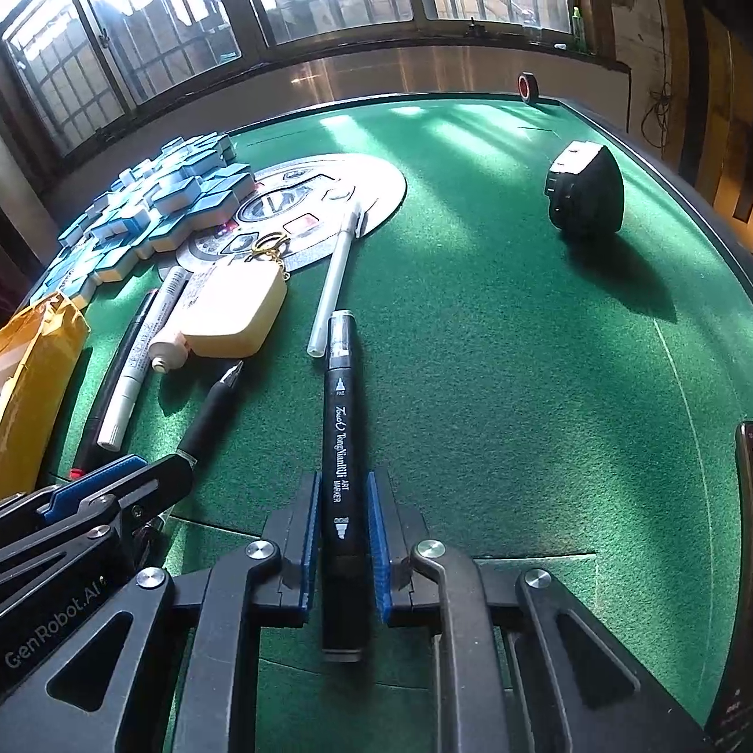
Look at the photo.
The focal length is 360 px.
**Question:** Judging by the image, how wide do you think the black art marker at 341,439 is?
**Answer:** Approximately 15 mm.

**Question:** Which lies at a shorter distance from the camera: the black tape measure at 585,192 or the black art marker at 341,439?
**Answer:** The black art marker.

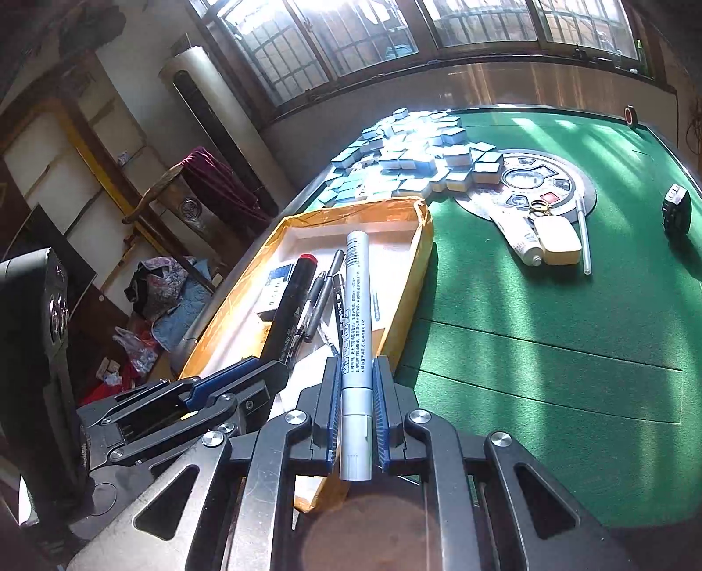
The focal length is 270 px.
**Question:** Judging by the image, how wide do you think the silver marker at 356,299 is?
**Answer:** Approximately 14 mm.

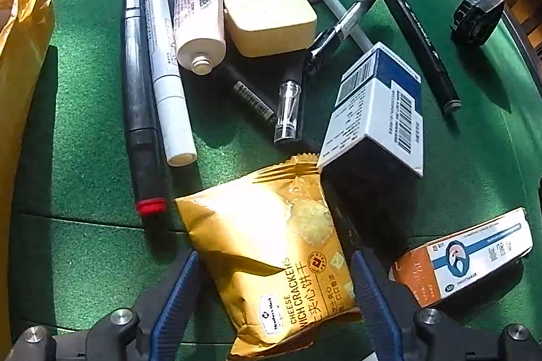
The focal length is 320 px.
**Question:** Judging by the image, how wide do you think the yellow cracker packet at 275,256 is?
**Answer:** Approximately 53 mm.

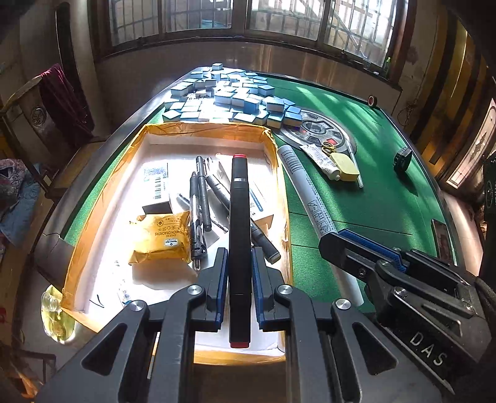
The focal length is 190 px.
**Question:** Judging by the image, how wide do you think the black marker at 239,201 is?
**Answer:** Approximately 14 mm.

